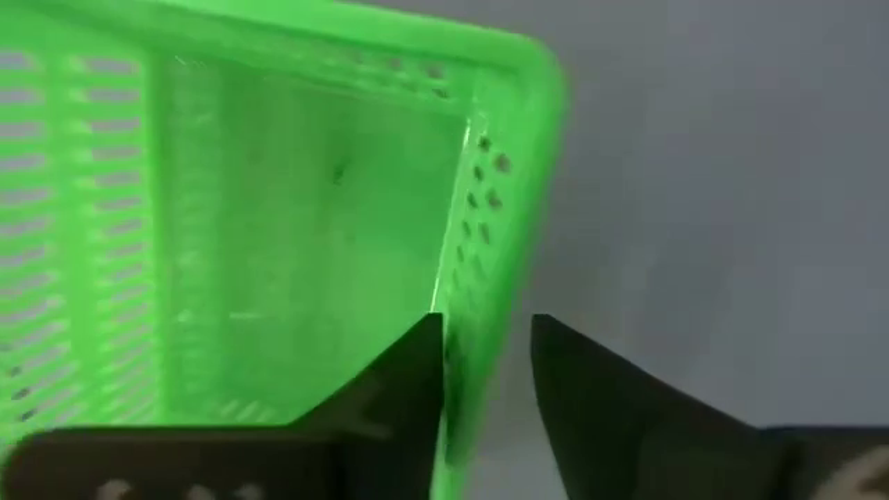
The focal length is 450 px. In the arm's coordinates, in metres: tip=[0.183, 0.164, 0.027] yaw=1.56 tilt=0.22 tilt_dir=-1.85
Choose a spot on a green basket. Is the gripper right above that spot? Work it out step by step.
Green basket: pixel (275, 154)
Spot straight below the gripper: (490, 332)
Error right in the image: about -0.064 m
Error up in the image: about 0.040 m
Image right, in the arm's axes = (cos(yaw), sin(yaw)) = (cos(1.56), sin(1.56)) = (0.011, 1.000)
Image up, in the arm's axes = (-sin(yaw), cos(yaw)) = (-1.000, 0.011)
Move = error right * image right + error up * image up = -0.064 * (0.011, 1.000) + 0.040 * (-1.000, 0.011) = (-0.041, -0.064) m
Target = tip + move = (0.183, 0.164) + (-0.041, -0.064) = (0.142, 0.100) m
Distance to move = sqrt((-0.041)^2 + (-0.064)^2) = 0.076 m
Lined up (within 0.02 m)? 0.076 >= 0.02, so no
